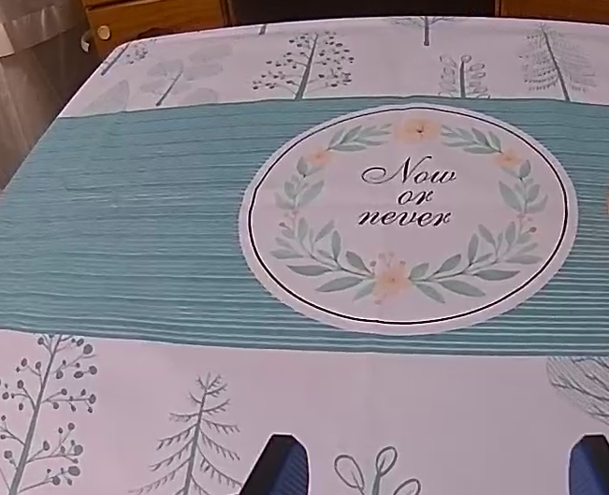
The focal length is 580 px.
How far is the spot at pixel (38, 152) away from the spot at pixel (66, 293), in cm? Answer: About 19.6 centimetres
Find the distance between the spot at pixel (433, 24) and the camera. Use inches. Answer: About 20.3 inches
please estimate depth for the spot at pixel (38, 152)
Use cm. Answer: About 47.6 centimetres
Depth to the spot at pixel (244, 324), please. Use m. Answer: About 0.300 metres
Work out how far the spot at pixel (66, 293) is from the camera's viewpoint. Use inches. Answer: About 13.5 inches
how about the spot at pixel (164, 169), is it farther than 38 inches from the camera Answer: Nope
